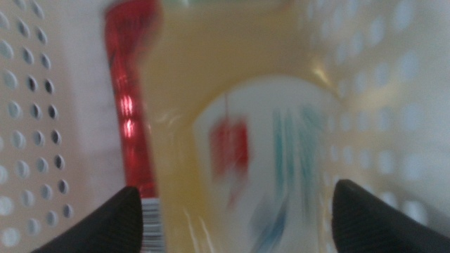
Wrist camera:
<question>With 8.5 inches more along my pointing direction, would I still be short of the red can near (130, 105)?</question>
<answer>No.</answer>
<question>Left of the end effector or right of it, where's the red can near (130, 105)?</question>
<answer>Left.</answer>
